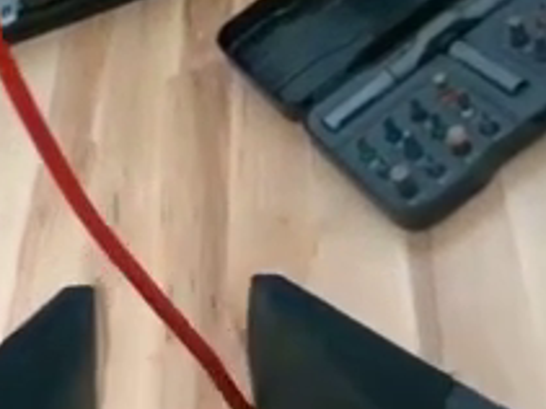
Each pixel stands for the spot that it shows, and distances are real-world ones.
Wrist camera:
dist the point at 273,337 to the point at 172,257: 35.6 cm
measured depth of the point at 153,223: 46.5 cm
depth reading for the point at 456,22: 43.9 cm
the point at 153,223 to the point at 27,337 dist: 38.3 cm
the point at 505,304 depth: 37.2 cm
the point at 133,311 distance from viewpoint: 43.6 cm
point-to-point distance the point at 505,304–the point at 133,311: 17.8 cm
